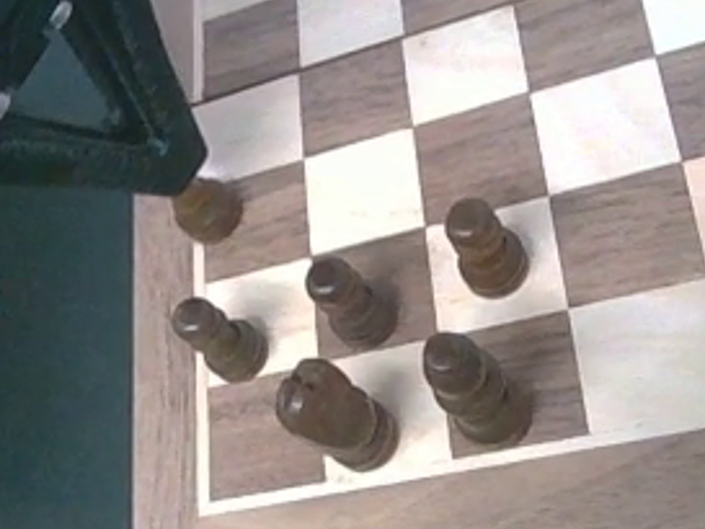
The real-world distance between the surface at column 556, row 112 and the surface at column 690, row 153 is approximately 34 mm.
The surface at column 287, row 496 and the surface at column 429, row 140 are 96 mm apart.
From the lens, the surface at column 690, row 153 is about 234 mm away.
Going straight from the surface at column 272, row 163 to the surface at column 267, row 427 covers 75 mm.
The estimated depth of the surface at column 287, row 496 from the camera is 234 mm.
